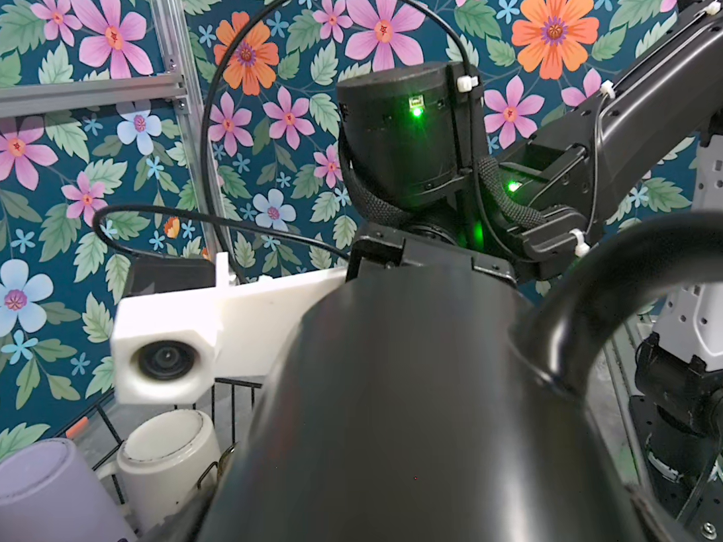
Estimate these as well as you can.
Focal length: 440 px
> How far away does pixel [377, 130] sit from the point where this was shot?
around 209 mm
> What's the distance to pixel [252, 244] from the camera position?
around 935 mm
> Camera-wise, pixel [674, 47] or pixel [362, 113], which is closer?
pixel [362, 113]
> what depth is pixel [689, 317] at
around 364 mm
